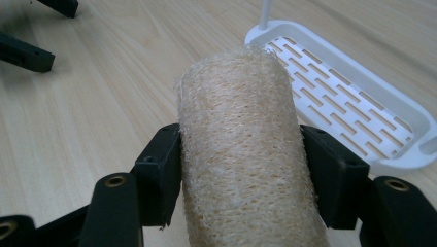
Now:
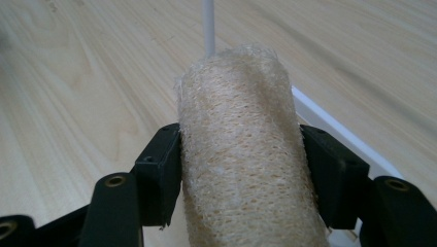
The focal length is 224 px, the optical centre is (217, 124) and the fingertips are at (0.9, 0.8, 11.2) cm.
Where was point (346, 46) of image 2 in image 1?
[377, 22]
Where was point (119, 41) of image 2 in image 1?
[179, 13]
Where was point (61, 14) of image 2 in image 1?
out of view
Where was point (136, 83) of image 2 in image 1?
[197, 45]
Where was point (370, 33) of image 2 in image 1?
[398, 11]
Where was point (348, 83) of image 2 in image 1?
[379, 50]
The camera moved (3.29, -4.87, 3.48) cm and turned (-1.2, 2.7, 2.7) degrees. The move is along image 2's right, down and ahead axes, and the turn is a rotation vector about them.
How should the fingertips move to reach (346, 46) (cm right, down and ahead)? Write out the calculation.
Match in image 1: (377, 22)
Lens distortion: small
Corrected for the turn = (377, 22) rotated by (1.2, -2.7, -2.7) degrees = (358, 13)
Shift in y = 13 - 46 = -33 px
Pixels from centre = 13 - 124 = -111 px
Depth = (focal length × move down - pixels from centre × move ahead) / shift = (224 × (-4.87) - (-111) × 3.48) / (-33) = (-1090.88 - (-386.28)) / (-33) = -704.6 / (-33) = 21.4 cm
Right of the camera = (x - centre x) × depth / focal length = (346 - 217) × 21.4 / 224 = 12.3 cm
Down from the camera = (y - centre y) × depth / focal length = (46 - 124) × 21.4 / 224 = -7.5 cm
Offset = (right, down, depth) - fingertips = (12.3, -7.5, 21.4) - (0.9, 0.8, 11.2) = (11.4, -8.3, 10.2) cm
If I closed now, would that point be between the fingertips? no
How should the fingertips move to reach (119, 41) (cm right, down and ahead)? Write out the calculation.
Match in image 1: (179, 13)
Lens distortion: small
Corrected for the turn = (179, 13) rotated by (1.2, -2.7, -2.7) degrees = (162, 8)
Shift in x = 162 - 119 = 43 px
Pixels from centre = 162 - 217 = -55 px
Depth = (focal length × move right - pixels from centre × move ahead) / shift = (224 × 3.29 - (-55) × 3.48) / 43 = (736.96 - (-191.4)) / 43 = 928.36 / 43 = 21.6 cm
Right of the camera ≈ -9.6 cm
Down from the camera ≈ -8.0 cm
Offset = (right, down, depth) - fingertips = (-9.6, -8.0, 21.6) - (0.9, 0.8, 11.2) = (-10.5, -8.8, 10.4) cm
If I closed now, would that point be between the fingertips? no
